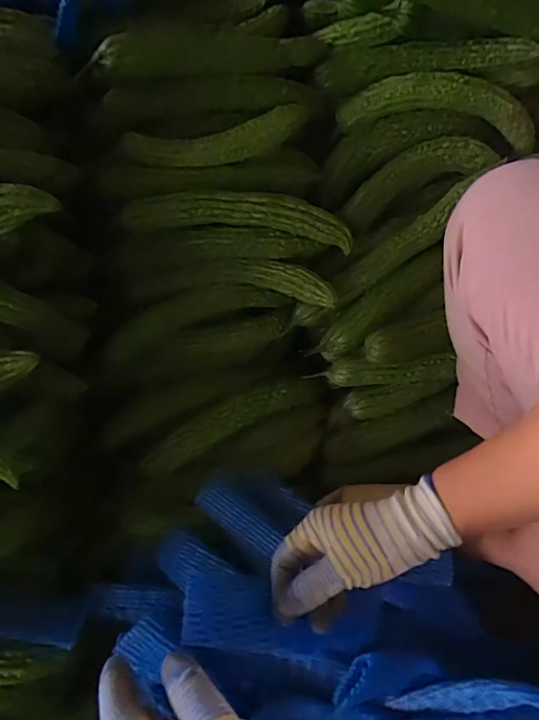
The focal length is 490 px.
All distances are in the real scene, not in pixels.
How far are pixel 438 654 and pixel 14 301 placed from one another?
1.840 ft

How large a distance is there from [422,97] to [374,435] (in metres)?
0.42

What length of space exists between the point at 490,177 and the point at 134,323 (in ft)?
1.42

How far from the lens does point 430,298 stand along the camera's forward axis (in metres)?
0.59

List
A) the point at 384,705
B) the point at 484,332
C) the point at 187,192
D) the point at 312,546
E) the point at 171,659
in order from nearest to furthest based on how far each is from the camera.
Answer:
1. the point at 171,659
2. the point at 312,546
3. the point at 484,332
4. the point at 384,705
5. the point at 187,192

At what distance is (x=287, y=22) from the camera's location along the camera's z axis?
640 millimetres

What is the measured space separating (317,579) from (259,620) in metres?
0.06

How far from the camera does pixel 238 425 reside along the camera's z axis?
0.61m

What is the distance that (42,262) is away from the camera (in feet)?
1.87

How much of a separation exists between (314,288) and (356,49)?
11.78 inches

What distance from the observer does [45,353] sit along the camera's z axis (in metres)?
0.53

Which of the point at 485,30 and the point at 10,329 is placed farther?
the point at 485,30

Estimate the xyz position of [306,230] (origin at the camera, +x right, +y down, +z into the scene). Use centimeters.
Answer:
(4.5, -15.3, 58.8)

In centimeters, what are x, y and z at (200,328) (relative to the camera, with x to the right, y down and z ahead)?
(-8.9, -4.1, 64.6)

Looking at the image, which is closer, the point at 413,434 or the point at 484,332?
the point at 484,332

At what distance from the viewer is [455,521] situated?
32.7cm

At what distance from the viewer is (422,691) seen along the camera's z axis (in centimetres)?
46.5

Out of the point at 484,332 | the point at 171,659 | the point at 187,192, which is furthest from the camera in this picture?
the point at 187,192

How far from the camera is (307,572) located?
339 millimetres

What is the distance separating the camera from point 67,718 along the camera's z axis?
0.52 metres

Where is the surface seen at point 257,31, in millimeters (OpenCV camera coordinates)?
(-14, -403, 618)

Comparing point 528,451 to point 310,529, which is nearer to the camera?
point 528,451

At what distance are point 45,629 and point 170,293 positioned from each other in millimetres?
386
